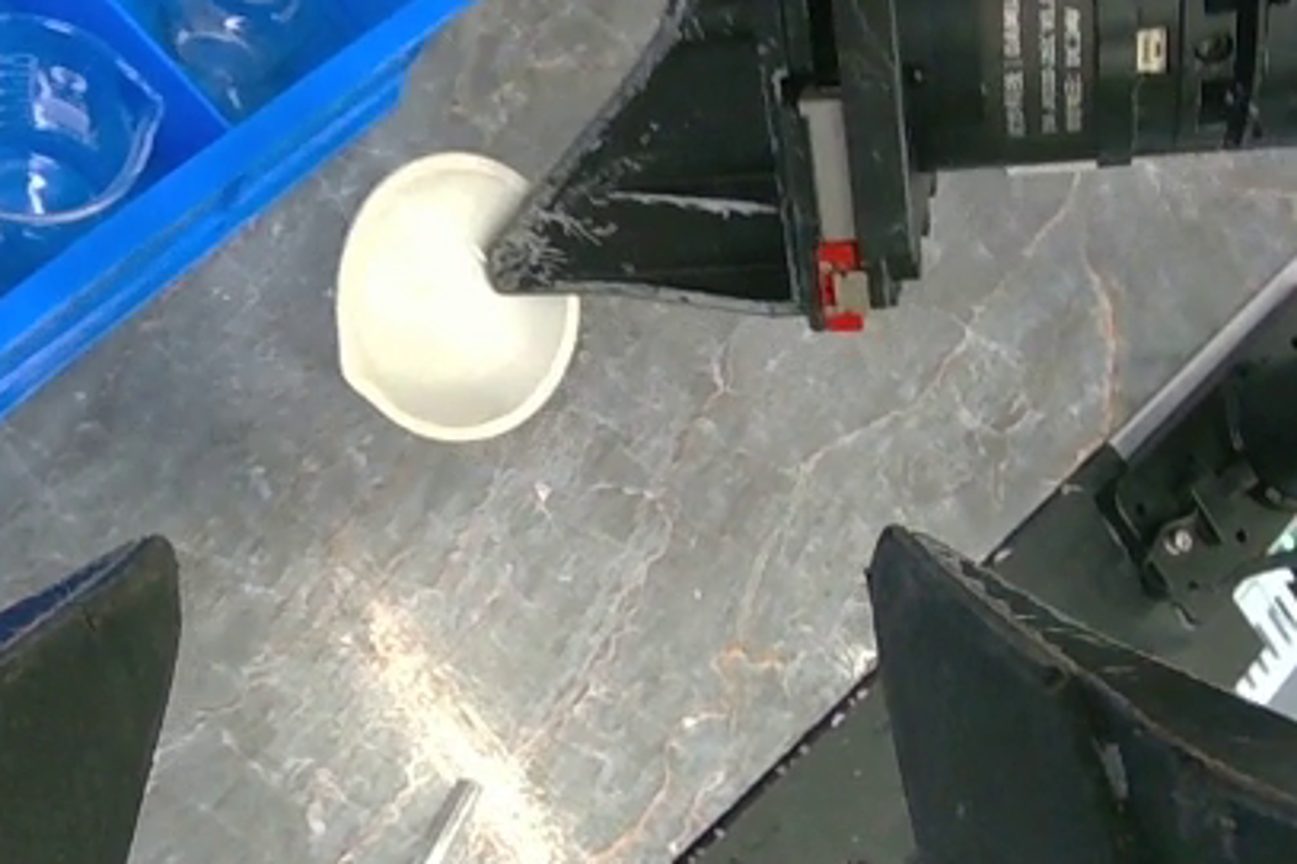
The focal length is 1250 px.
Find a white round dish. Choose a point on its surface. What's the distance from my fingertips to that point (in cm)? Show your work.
Where the fingertips would meet: at (522, 564), depth: about 14.9 cm
White round dish: at (460, 361), depth: about 29.7 cm
Ahead = object depth - fingertip depth = 29.7 - 14.9 = 14.8 cm
Right of the fingertips: about -1.6 cm
Down from the fingertips: about -2.9 cm
Distance = sqrt(ahead^2 + right^2 + down^2) = sqrt(14.8^2 + (-1.6)^2 + (-2.9)^2) = 15.2 cm
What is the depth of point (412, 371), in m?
0.287
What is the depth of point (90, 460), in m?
0.370
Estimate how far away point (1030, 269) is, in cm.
53.5
